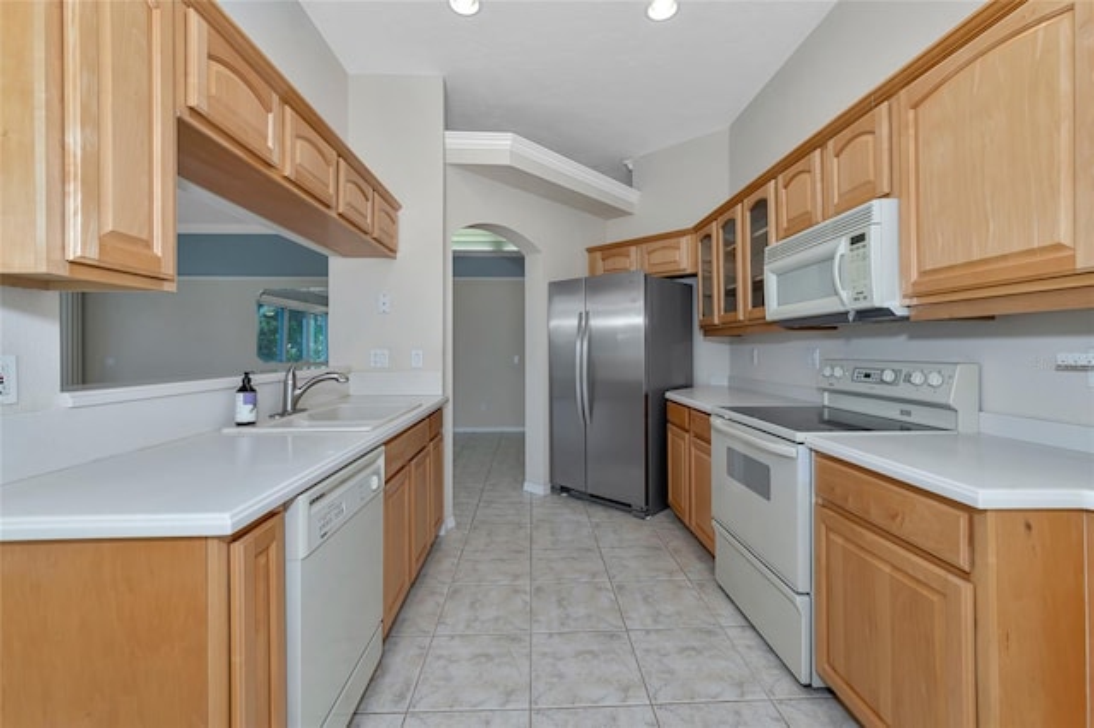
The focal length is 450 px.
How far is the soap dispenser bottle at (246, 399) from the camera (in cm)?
174.3
